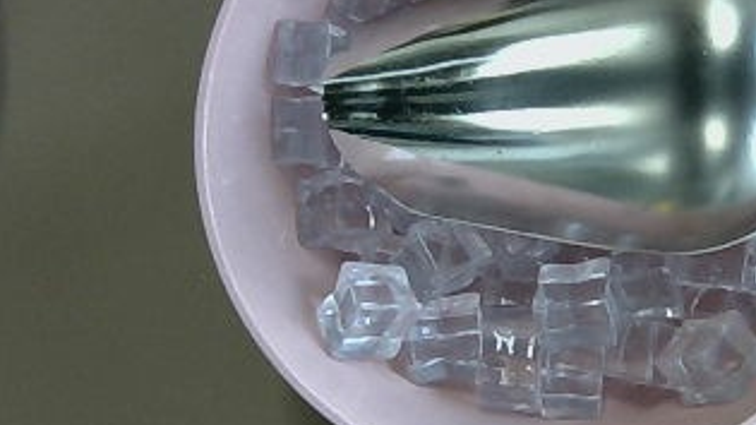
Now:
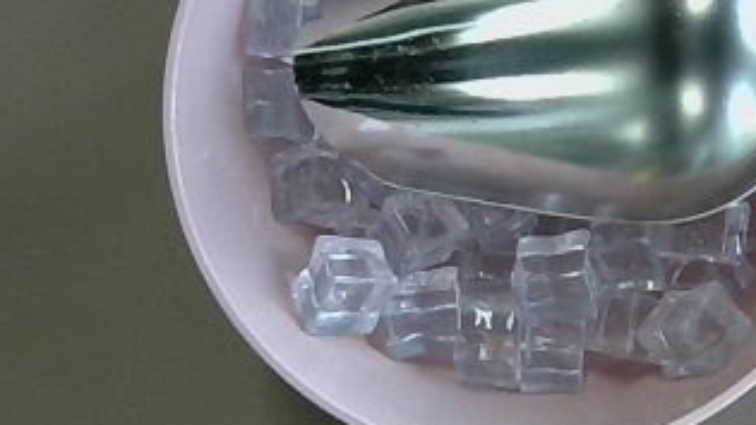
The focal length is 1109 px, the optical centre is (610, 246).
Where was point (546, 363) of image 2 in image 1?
[565, 389]
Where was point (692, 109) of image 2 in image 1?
[715, 143]
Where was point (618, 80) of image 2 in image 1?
[642, 114]
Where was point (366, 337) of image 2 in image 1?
[388, 362]
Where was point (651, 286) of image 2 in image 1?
[670, 314]
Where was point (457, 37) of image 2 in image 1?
[483, 69]
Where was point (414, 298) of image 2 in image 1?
[436, 324]
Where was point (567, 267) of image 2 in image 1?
[588, 295]
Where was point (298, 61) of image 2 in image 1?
[327, 90]
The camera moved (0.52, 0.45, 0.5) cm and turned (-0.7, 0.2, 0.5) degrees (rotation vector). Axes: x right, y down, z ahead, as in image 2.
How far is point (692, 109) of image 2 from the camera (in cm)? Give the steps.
Match in image 1: (715, 143)
Lens distortion: small
Corrected for the turn = (715, 143) rotated by (0.7, -0.2, -0.5) degrees = (710, 128)
Shift in y = 128 - 109 = 19 px
Pixels from centre = 128 - 246 = -118 px
Depth = (focal length * move down - pixels from centre * move ahead) / shift = (1109 * 0.45 - (-118) * 0.5) / 19 = (499.05 - (-59)) / 19 = 558.05 / 19 = 29.4 cm
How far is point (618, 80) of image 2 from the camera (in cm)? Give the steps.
Match in image 1: (642, 114)
Lens distortion: small
Corrected for the turn = (642, 114) rotated by (0.7, -0.2, -0.5) degrees = (637, 100)
Shift in y = 100 - 80 = 20 px
Pixels from centre = 100 - 246 = -146 px
Depth = (focal length * move down - pixels from centre * move ahead) / shift = (1109 * 0.45 - (-146) * 0.5) / 20 = (499.05 - (-73)) / 20 = 572.05 / 20 = 28.6 cm
